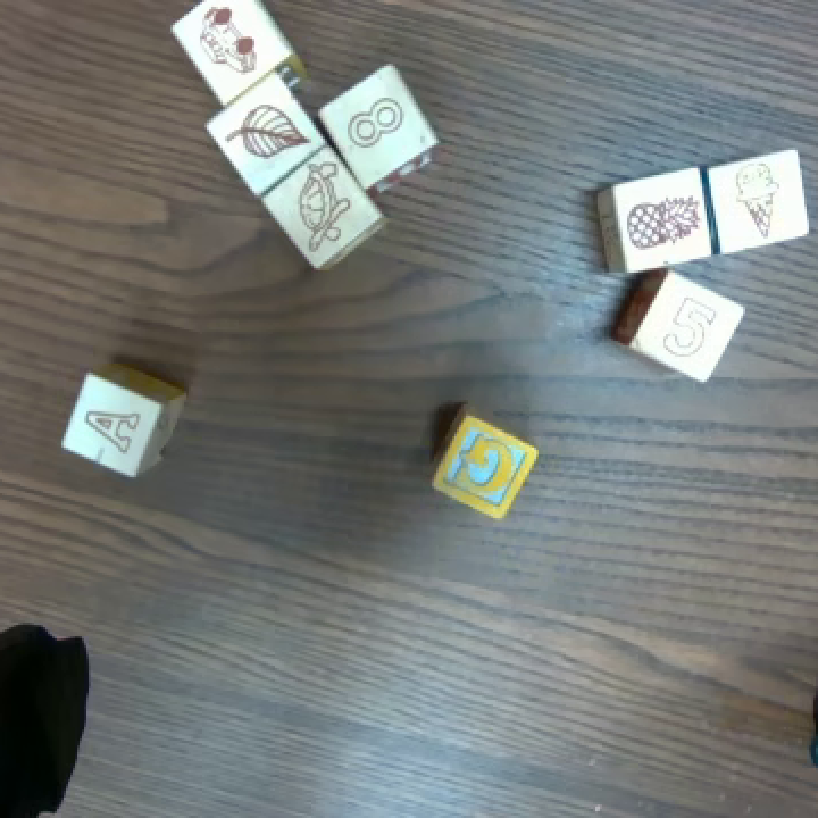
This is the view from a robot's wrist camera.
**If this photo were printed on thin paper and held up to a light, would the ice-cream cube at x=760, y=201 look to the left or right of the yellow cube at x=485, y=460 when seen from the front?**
Right

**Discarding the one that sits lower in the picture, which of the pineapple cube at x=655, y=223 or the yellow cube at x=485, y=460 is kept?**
The pineapple cube

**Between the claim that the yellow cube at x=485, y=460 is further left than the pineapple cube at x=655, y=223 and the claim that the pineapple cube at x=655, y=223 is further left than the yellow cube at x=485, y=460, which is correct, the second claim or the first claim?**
The first claim

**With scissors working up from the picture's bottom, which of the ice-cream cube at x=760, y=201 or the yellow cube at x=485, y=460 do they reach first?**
The yellow cube

